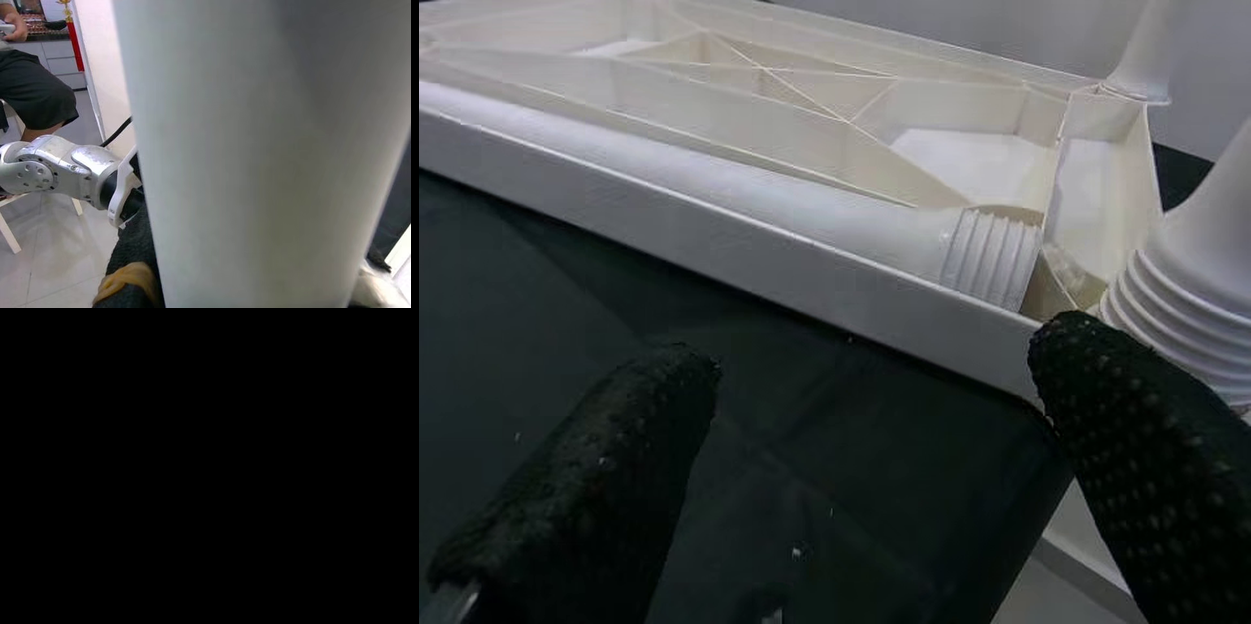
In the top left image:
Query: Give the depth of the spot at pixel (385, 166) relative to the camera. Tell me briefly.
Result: About 51 millimeters from the camera.
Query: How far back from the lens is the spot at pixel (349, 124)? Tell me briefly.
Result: Around 44 millimeters.
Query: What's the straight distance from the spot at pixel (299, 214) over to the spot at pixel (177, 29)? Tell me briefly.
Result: roughly 40 millimeters
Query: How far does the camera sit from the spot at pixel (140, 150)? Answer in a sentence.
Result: The spot at pixel (140, 150) sits about 58 millimeters away.
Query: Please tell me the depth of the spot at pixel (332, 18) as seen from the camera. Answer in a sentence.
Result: The camera is 39 millimeters from the spot at pixel (332, 18).
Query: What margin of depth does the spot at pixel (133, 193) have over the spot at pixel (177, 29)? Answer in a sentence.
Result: It's 165 millimeters deeper.
